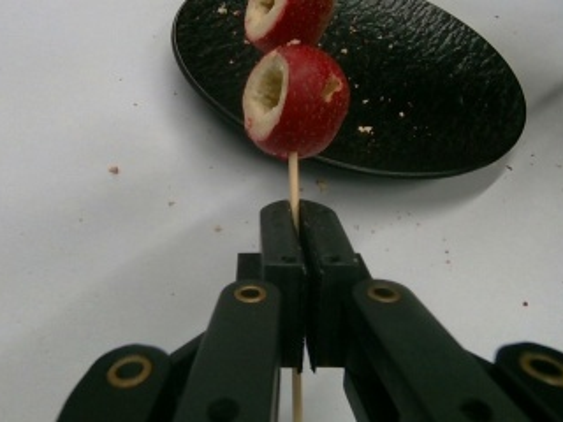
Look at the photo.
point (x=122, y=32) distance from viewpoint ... 23.6 cm
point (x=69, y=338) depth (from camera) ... 12.4 cm
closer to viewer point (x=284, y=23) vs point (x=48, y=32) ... Point (x=284, y=23)
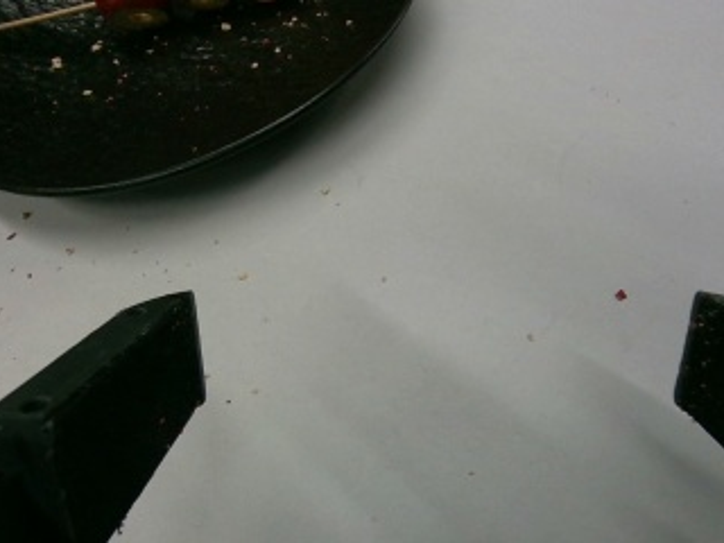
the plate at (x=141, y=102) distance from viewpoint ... 20.0 cm
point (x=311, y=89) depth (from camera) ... 16.5 cm
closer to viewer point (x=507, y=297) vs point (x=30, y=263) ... Point (x=507, y=297)
